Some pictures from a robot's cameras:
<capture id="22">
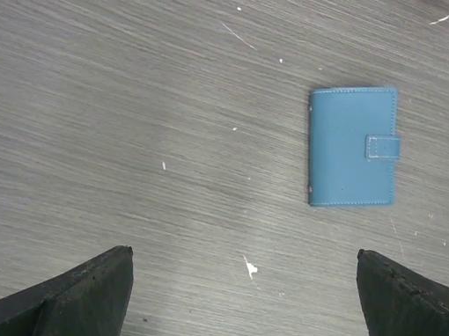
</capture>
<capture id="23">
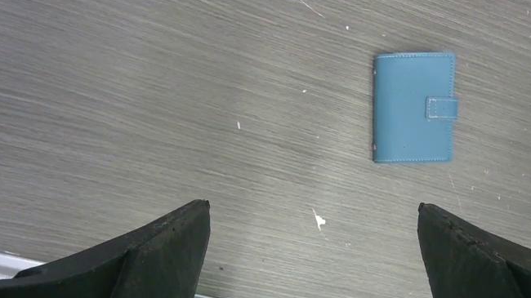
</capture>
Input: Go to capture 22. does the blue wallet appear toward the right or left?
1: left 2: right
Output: 2: right
